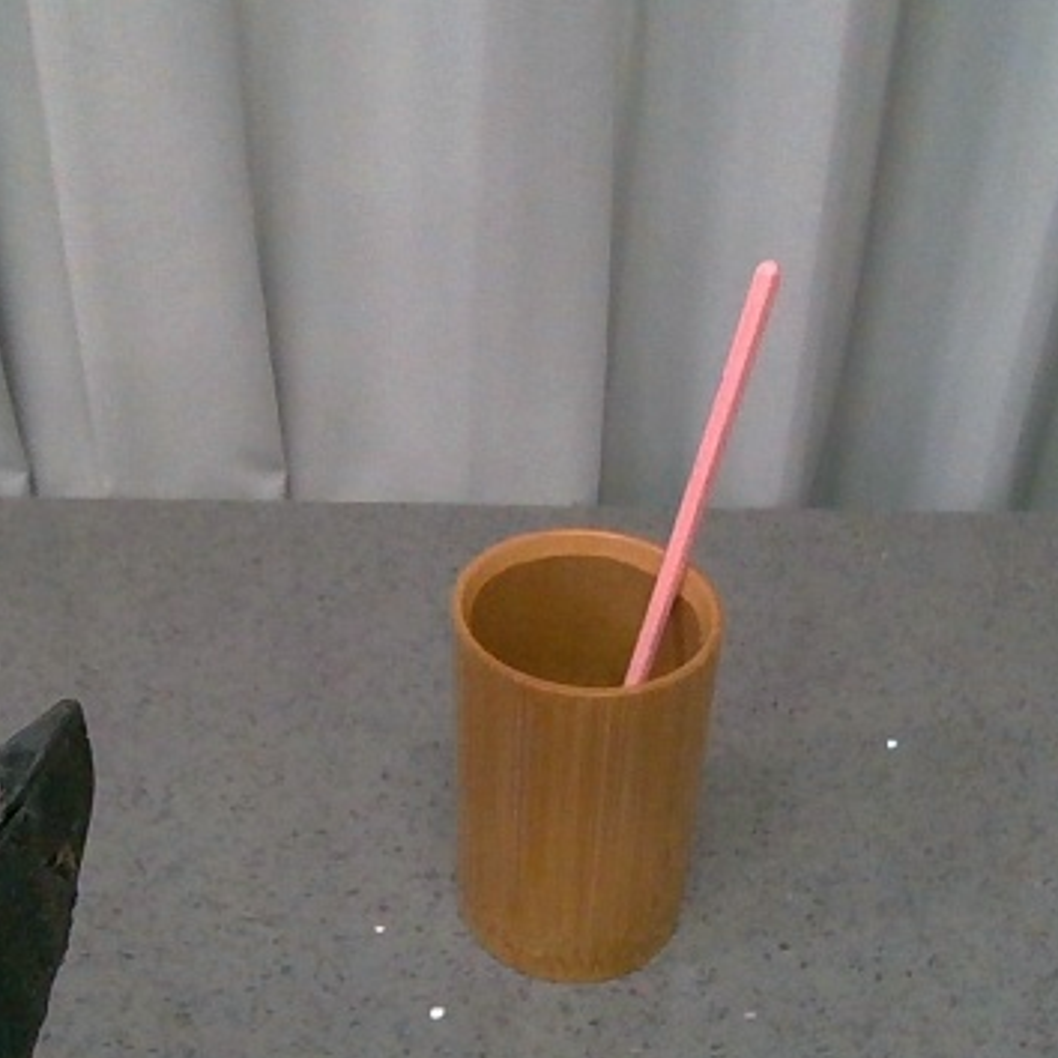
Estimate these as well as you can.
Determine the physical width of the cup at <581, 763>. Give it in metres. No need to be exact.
0.08 m
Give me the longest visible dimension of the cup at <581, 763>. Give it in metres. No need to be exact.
0.15 m
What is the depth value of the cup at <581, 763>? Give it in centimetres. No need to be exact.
35 cm
